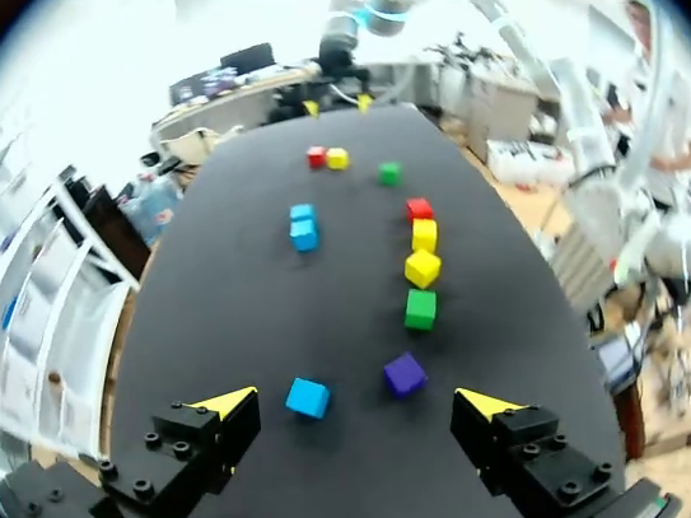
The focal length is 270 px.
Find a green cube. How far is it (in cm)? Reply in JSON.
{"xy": [420, 315], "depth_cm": 27.0}
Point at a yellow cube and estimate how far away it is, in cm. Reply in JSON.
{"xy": [423, 266], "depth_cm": 30.5}
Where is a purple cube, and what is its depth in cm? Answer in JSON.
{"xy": [406, 377], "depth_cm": 23.5}
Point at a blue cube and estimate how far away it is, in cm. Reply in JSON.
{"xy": [307, 397], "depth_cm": 23.3}
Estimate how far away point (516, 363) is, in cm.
25.4
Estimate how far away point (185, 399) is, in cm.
26.4
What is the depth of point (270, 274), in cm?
36.0
